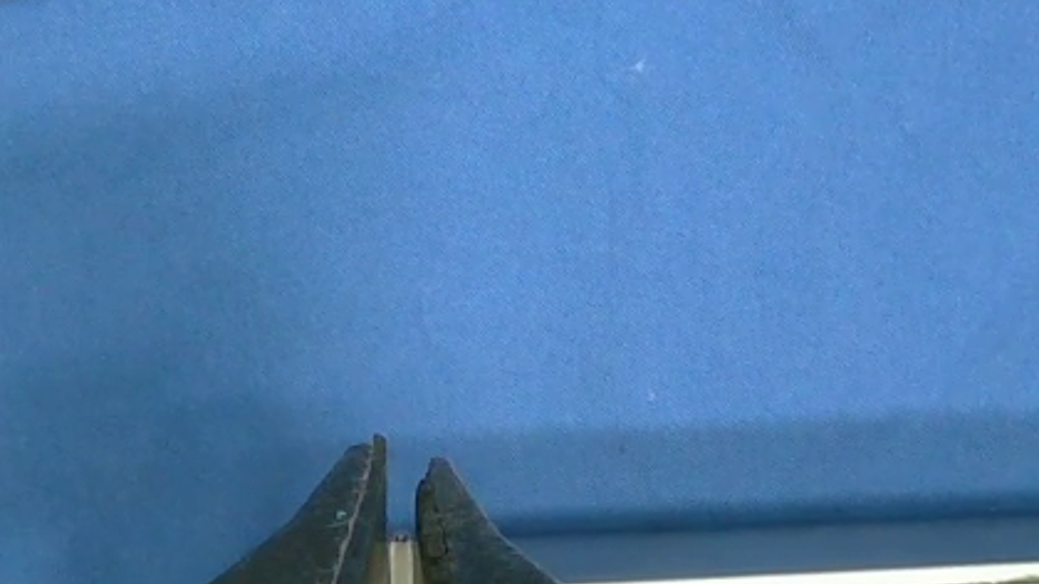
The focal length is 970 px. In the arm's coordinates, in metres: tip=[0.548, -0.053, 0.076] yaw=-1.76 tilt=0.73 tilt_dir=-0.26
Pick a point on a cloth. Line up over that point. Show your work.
Cloth: pixel (765, 191)
Where the gripper would land: (386, 405)
Offset right in the image ≈ 0.077 m
Offset up in the image ≈ 0.044 m
Image right, in the arm's axes = (cos(yaw), sin(yaw)) = (cos(-1.76), sin(-1.76)) = (-0.188, -0.982)
Image up, in the arm's axes = (-sin(yaw), cos(yaw)) = (0.982, -0.188)
Move = offset right × image right + offset up × image up = 0.077 × (-0.188, -0.982) + 0.044 × (0.982, -0.188) = (0.029, -0.084) m
Goal = tip + move = (0.548, -0.053) + (0.029, -0.084) = (0.577, -0.137) m
Distance to move = √(0.029² + (-0.084)²) = 0.089 m
Lined up before the move (within 0.02 m)? 0.089 ≥ 0.02, so no
